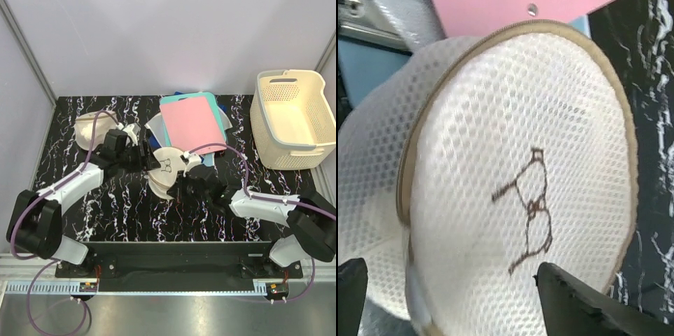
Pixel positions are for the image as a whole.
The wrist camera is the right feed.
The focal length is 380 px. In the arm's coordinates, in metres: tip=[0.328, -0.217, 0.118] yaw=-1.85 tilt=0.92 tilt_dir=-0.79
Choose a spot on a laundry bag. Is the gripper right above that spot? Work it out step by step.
Laundry bag: pixel (525, 187)
Going straight down, the gripper lands at: (448, 266)
Gap right in the image ≈ 0.038 m
Gap up in the image ≈ 0.032 m
Image right, in the arm's axes = (cos(yaw), sin(yaw)) = (cos(-1.85), sin(-1.85)) = (-0.276, -0.961)
Image up, in the arm's axes = (-sin(yaw), cos(yaw)) = (0.961, -0.276)
Move = gap right × image right + gap up × image up = 0.038 × (-0.276, -0.961) + 0.032 × (0.961, -0.276) = (0.020, -0.045) m
Goal = tip + move = (0.328, -0.217) + (0.020, -0.045) = (0.348, -0.262) m
Distance to move = √(0.020² + (-0.045)²) = 0.049 m
Lined up (within 0.02 m)? 0.049 ≥ 0.02, so no
